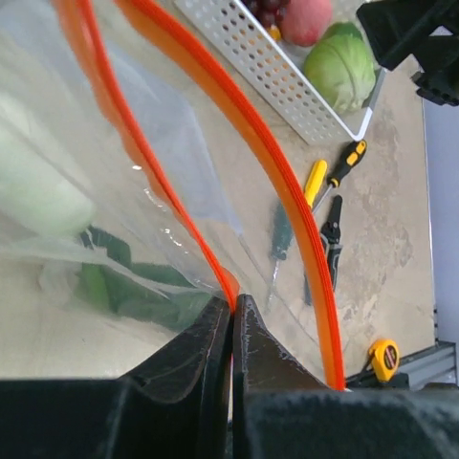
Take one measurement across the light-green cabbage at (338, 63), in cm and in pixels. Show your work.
Actual size: about 9.7 cm
Endpoints: (319, 41), (367, 97)
Size in pixels = sqrt((367 - 319)^2 + (97 - 41)^2) = 74 px
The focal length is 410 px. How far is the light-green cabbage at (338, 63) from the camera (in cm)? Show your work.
Distance from the camera = focal length * actual size / size in pixels = 410 * 9.7 / 74 = 53.7 cm
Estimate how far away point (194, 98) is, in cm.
48.5
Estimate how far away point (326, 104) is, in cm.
51.2
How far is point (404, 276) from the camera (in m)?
0.762
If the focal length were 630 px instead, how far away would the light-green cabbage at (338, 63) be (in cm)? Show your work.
Distance from the camera = focal length * actual size / size in pixels = 630 * 9.7 / 74 = 82.6 cm
